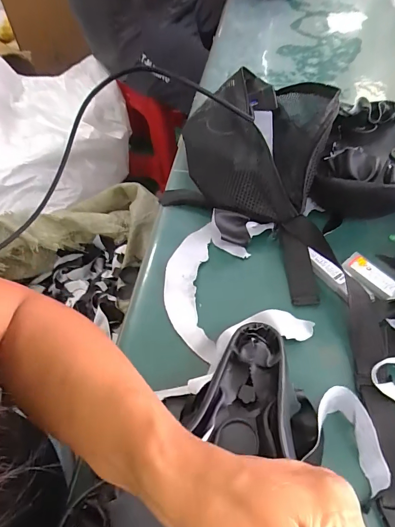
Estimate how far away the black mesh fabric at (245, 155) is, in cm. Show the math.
Endpoints: (310, 82), (261, 222)
Real size ≈ 19.6 cm
Size in pixels = √((310 - 261)² + (222 - 82)²) = 148 px
Focal length ≈ 350 px
Distance from the camera = focal length · real size / size in pixels = 350 · 19.6 / 148 = 46.4 cm
